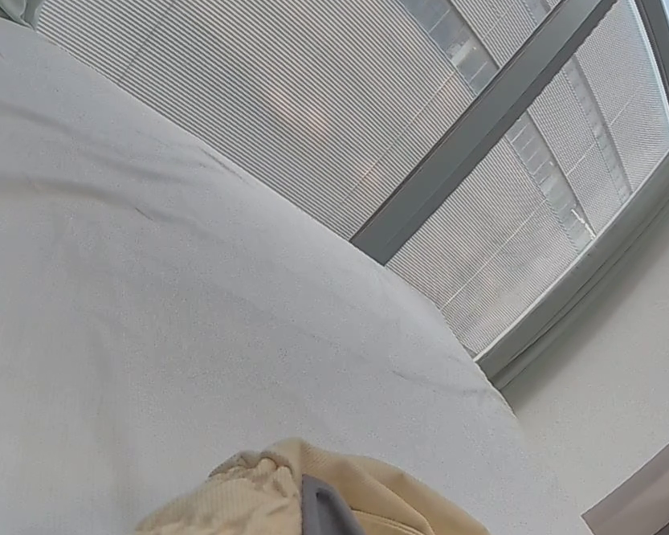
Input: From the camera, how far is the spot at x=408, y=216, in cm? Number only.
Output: 147.1
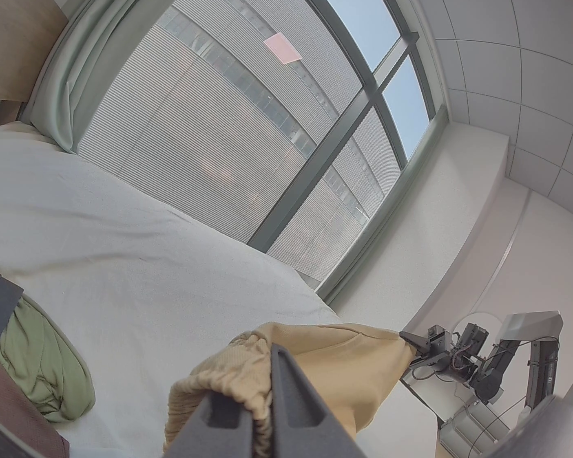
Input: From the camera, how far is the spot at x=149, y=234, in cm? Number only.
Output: 58.5
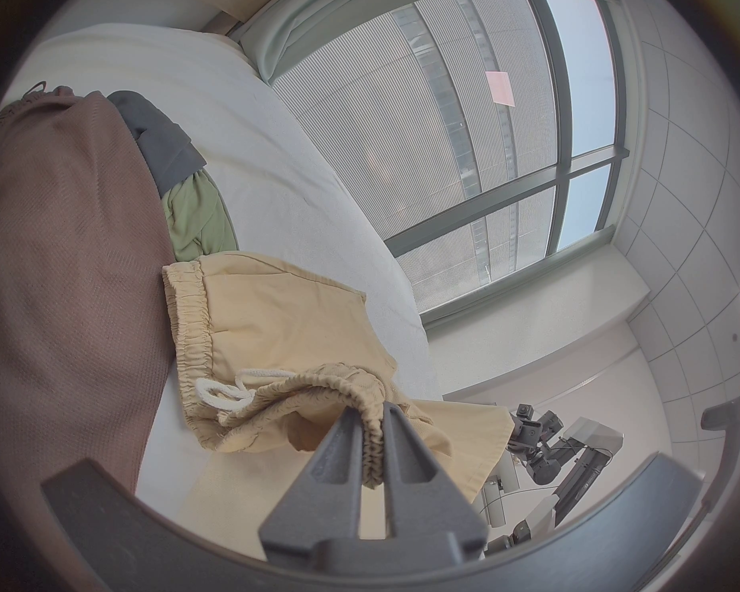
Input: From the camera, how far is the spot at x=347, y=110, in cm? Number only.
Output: 82.2
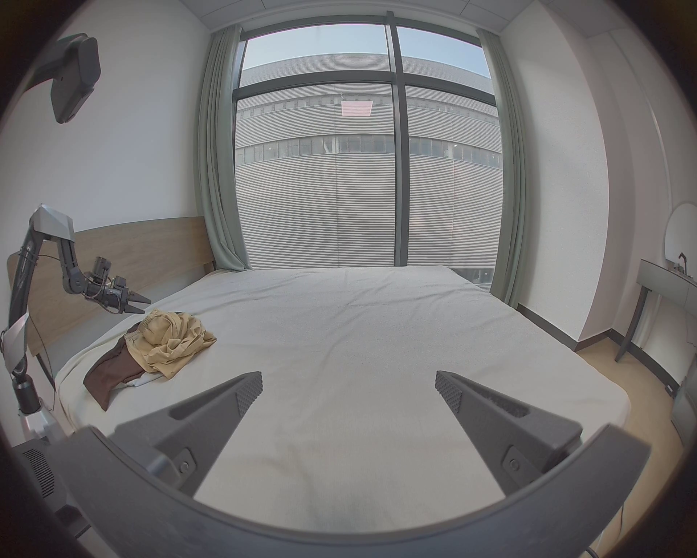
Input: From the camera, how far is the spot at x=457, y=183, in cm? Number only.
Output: 130.0
